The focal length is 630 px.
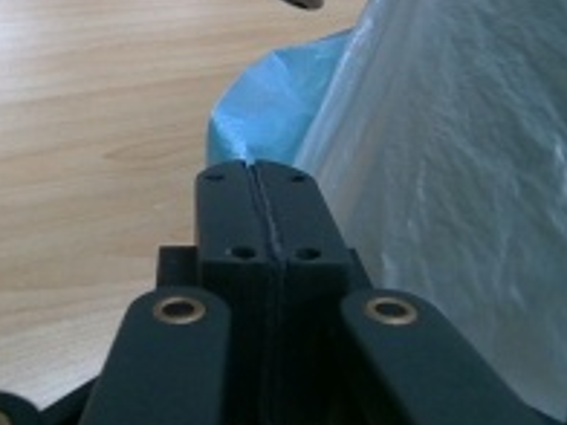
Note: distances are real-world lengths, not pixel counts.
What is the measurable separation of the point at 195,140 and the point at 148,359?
0.932 feet

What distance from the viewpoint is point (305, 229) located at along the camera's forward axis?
0.314 feet

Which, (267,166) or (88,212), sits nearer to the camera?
(267,166)

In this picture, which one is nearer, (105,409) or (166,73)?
(105,409)

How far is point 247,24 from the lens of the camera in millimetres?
440

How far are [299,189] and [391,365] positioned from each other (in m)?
0.052

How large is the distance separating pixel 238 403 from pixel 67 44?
313 millimetres

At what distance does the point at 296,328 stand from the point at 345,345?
14 millimetres

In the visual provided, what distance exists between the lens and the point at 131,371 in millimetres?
63

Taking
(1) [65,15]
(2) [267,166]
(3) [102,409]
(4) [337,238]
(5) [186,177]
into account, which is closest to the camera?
(3) [102,409]

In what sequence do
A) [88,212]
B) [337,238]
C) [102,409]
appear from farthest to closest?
1. [88,212]
2. [337,238]
3. [102,409]

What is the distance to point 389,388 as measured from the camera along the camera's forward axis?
0.064m

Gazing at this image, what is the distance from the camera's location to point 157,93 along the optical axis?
1.160 feet

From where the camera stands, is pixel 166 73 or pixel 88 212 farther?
pixel 166 73

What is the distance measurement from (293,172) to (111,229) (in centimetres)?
17.3

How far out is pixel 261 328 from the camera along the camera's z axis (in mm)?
87

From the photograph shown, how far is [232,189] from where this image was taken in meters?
0.112

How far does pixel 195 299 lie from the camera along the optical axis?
0.077 m

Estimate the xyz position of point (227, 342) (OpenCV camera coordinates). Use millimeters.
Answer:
(-6, 15, 70)

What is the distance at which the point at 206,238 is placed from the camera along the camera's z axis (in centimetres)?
9.1

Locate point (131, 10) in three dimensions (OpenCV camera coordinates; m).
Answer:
(-0.098, -0.130, 0.398)

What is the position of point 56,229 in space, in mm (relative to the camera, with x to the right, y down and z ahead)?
(-101, 8, 267)

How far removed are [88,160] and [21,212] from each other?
47 millimetres
